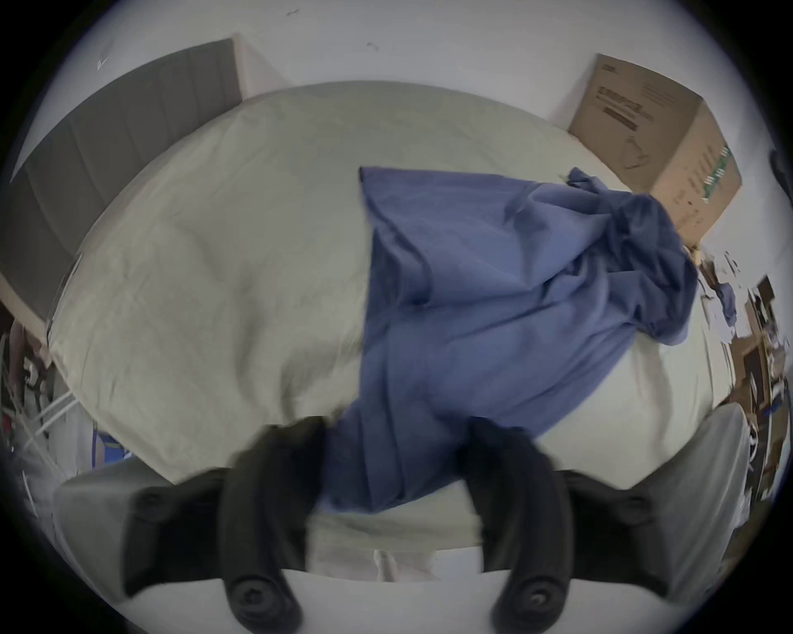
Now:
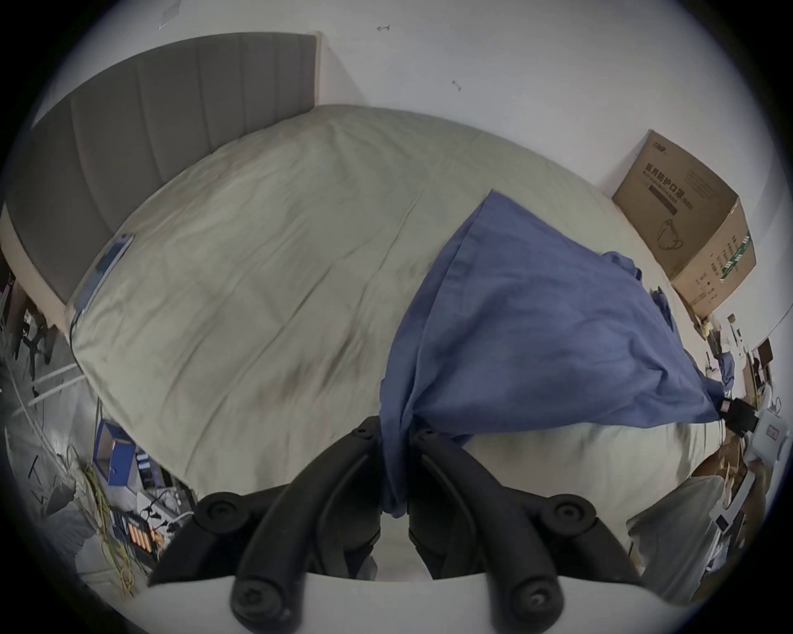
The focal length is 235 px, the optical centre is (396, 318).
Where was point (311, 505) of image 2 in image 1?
on the gripper
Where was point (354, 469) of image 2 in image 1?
on the gripper
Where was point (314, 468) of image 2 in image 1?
on the gripper
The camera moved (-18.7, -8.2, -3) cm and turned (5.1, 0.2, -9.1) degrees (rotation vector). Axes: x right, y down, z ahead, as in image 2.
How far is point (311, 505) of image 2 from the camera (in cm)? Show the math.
Match in image 1: it moves with the camera, so can't triangulate
Depth: about 4.6 cm
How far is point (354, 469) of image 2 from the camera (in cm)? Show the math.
Match in image 1: it moves with the camera, so can't triangulate
Depth: about 6.5 cm
